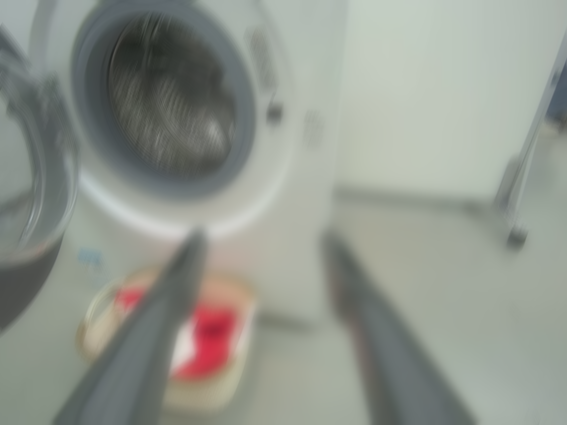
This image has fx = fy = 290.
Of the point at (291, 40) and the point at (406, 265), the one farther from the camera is the point at (406, 265).
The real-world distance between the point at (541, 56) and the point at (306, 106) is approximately 74 cm.
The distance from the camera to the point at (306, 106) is 35 cm.
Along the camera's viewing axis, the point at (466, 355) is 55 cm out.
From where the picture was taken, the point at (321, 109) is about 35 cm away.
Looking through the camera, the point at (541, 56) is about 73 cm away.
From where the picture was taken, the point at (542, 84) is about 77 cm away.
